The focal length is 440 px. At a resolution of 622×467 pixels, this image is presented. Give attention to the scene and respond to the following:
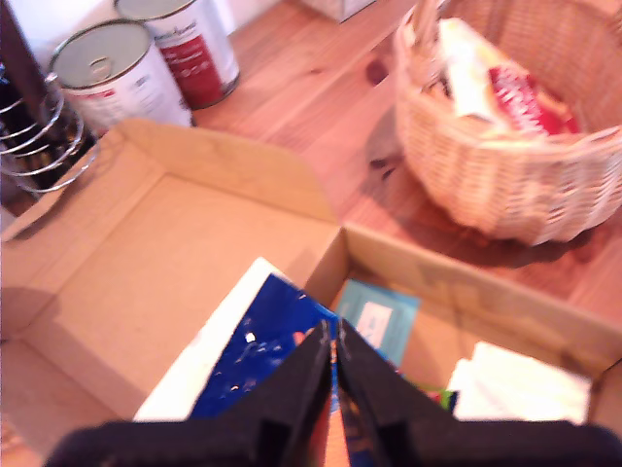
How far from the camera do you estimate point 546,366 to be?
309mm

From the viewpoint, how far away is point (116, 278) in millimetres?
367

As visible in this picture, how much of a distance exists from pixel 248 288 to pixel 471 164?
173 millimetres

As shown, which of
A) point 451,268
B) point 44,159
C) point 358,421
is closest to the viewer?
point 358,421

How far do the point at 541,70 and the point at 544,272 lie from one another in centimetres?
19.7

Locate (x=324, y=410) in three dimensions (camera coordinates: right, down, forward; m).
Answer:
(0.002, 0.043, 0.110)

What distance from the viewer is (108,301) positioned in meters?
0.358

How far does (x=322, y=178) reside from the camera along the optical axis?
17.30 inches

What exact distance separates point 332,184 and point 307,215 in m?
0.106

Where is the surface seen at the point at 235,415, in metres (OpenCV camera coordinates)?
(-0.015, 0.032, 0.081)

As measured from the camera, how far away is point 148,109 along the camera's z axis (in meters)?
0.432

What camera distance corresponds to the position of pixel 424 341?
332 millimetres

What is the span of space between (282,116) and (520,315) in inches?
12.92

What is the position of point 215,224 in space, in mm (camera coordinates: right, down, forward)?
(-84, -12, 362)

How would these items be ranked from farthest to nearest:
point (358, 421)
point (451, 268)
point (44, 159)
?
1. point (44, 159)
2. point (451, 268)
3. point (358, 421)

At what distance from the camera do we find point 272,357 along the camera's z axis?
256 millimetres

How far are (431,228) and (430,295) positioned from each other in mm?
71

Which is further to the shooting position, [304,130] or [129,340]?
[304,130]

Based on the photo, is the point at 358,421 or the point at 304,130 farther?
the point at 304,130

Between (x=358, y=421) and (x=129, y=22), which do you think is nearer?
(x=358, y=421)

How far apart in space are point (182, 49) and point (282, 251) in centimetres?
28.3

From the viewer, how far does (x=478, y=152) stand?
292 millimetres

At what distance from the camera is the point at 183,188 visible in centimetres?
39.3
